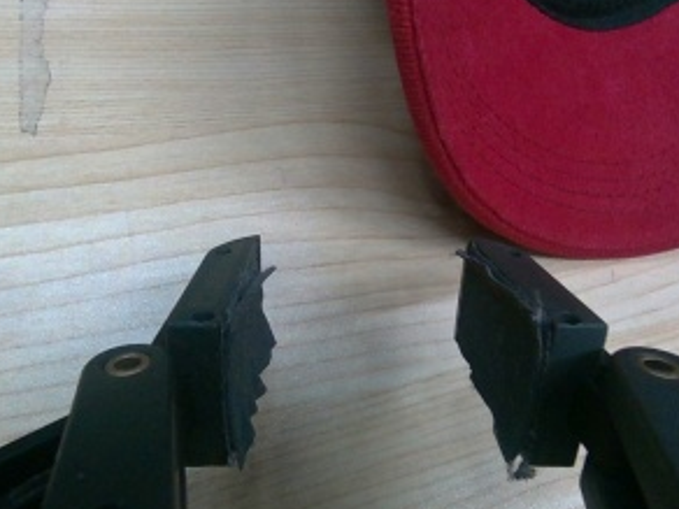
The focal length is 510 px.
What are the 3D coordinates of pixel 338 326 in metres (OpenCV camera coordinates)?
(-0.001, 0.023, 0.162)

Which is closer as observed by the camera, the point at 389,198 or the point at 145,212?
the point at 145,212

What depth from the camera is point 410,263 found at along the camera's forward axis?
0.175 m

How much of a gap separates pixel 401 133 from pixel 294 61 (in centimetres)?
4.7

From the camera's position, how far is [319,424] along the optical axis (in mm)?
151

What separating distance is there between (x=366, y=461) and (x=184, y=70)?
14.2 cm

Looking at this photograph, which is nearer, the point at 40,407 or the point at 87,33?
the point at 40,407

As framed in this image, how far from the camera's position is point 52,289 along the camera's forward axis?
0.142m

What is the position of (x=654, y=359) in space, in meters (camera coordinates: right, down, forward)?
(0.045, 0.015, 0.073)

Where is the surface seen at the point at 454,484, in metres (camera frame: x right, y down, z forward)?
(0.035, 0.071, 0.156)

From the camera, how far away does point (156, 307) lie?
0.148 m

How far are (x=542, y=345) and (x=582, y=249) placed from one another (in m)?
0.126

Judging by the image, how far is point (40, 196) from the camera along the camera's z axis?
0.149 m

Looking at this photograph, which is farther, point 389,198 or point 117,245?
point 389,198

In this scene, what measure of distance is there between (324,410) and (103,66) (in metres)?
0.134

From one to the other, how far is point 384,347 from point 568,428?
0.085m

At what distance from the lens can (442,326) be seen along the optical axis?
0.172m

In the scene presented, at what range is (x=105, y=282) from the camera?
14.6 centimetres

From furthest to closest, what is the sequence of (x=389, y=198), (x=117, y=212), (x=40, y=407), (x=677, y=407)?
(x=389, y=198)
(x=117, y=212)
(x=40, y=407)
(x=677, y=407)

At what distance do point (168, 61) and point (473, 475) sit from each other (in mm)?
170

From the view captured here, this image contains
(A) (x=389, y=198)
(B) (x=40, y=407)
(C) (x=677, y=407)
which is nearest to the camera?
(C) (x=677, y=407)

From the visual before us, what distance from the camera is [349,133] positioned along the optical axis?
0.601 ft

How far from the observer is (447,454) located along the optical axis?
0.522 feet
